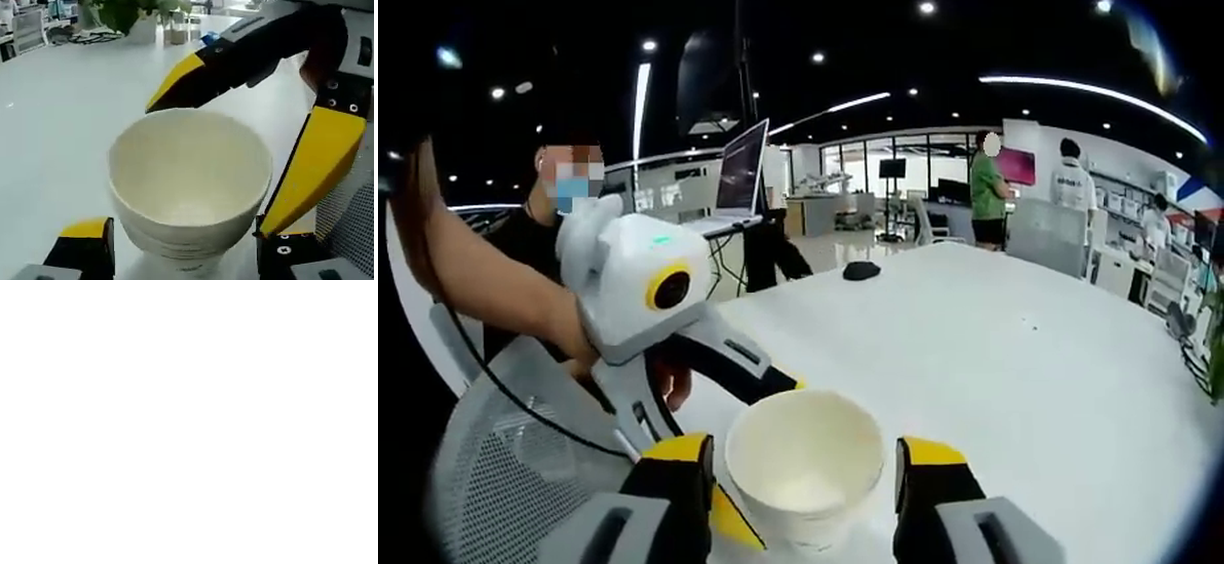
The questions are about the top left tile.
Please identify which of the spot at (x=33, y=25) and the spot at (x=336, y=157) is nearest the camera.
The spot at (x=336, y=157)
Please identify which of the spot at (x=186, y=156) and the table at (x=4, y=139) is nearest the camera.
The spot at (x=186, y=156)
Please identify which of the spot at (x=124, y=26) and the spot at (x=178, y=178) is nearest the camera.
The spot at (x=178, y=178)
